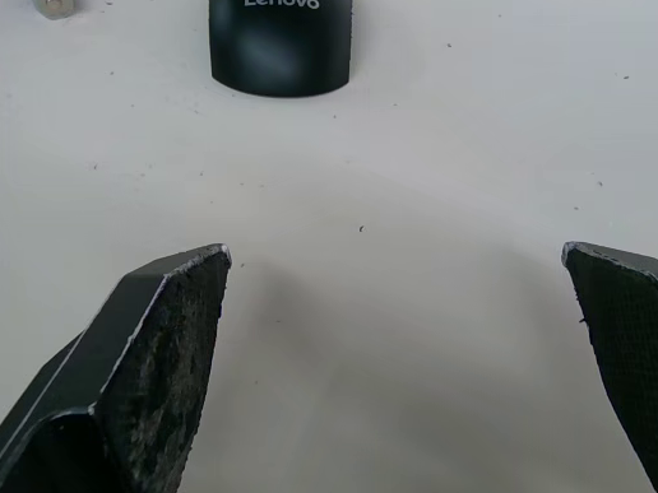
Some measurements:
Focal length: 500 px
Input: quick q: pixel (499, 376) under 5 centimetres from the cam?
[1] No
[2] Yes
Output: [1] No
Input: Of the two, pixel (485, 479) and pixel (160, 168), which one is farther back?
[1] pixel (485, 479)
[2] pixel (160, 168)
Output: [2] pixel (160, 168)
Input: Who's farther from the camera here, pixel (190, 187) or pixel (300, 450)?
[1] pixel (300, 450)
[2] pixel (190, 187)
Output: [2] pixel (190, 187)
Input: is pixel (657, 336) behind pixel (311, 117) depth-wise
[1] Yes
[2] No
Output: [2] No
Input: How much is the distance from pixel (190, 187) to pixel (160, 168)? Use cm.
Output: 1.2 centimetres.
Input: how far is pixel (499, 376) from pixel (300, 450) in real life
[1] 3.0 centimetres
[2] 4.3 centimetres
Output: [2] 4.3 centimetres
